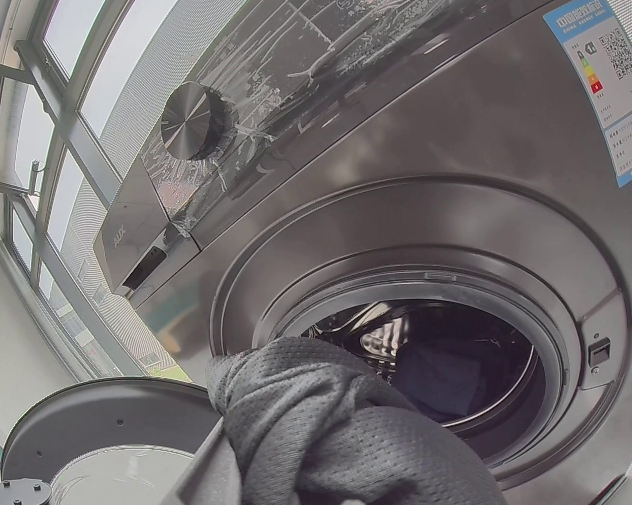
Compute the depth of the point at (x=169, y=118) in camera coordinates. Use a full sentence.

In camera coordinates, the point at (x=169, y=118) has a depth of 173 millimeters.

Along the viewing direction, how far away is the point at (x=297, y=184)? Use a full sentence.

The distance from the camera to the point at (x=297, y=184) is 183 millimeters.

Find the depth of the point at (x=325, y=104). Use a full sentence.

Seen from the camera, the point at (x=325, y=104) lies at a depth of 152 millimeters.

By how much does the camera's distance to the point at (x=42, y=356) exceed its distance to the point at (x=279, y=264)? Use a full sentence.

Seen from the camera, the point at (x=42, y=356) lies further off than the point at (x=279, y=264) by about 1712 millimeters.

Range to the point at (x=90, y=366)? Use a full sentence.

The distance from the camera to the point at (x=90, y=366) is 2347 millimeters.

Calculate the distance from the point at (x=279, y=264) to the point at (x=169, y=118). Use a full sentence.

The segment joining the point at (x=279, y=264) and the point at (x=169, y=118) has a length of 150 millimeters.

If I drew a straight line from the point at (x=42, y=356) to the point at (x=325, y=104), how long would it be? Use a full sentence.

Taking depth into account, the point at (x=42, y=356) and the point at (x=325, y=104) are 3934 millimeters apart.

